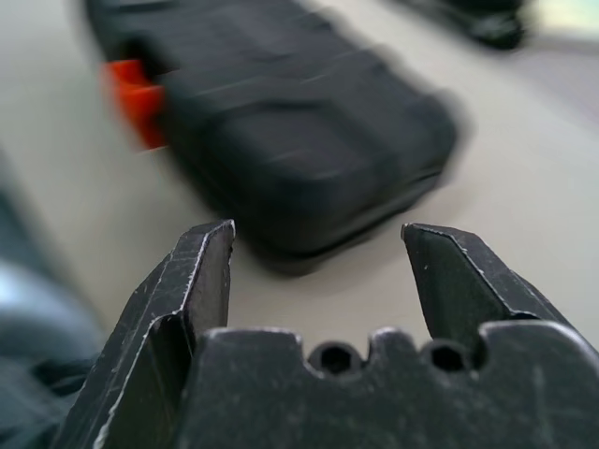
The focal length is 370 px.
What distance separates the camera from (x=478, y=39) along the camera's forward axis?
1.260ft

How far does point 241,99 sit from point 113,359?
13.8 centimetres

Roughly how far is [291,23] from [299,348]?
0.219 meters

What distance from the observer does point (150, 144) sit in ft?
0.619

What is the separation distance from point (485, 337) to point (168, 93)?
0.162 m

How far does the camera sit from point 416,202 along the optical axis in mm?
218

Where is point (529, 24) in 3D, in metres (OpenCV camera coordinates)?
(0.260, -0.218, 0.413)

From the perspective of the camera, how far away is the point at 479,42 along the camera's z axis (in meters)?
0.385

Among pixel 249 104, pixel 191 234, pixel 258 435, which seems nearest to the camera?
pixel 258 435

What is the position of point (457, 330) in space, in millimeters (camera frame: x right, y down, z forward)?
(33, 23, 77)

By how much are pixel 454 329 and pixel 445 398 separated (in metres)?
0.034

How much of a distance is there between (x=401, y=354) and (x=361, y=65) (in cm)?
19.5

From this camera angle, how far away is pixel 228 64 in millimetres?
185

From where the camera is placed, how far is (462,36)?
39.2 centimetres

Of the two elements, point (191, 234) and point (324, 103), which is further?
point (324, 103)

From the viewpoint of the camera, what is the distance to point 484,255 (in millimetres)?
73

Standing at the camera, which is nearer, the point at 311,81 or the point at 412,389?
the point at 412,389

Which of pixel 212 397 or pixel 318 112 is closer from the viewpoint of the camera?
pixel 212 397

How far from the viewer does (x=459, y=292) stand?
7.6 centimetres

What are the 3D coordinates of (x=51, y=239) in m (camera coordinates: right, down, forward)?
(-0.125, 0.010, 0.188)

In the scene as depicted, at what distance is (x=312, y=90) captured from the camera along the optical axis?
0.187 meters

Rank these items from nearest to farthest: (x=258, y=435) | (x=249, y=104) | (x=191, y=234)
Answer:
(x=258, y=435), (x=191, y=234), (x=249, y=104)

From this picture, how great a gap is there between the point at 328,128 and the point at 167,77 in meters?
0.079
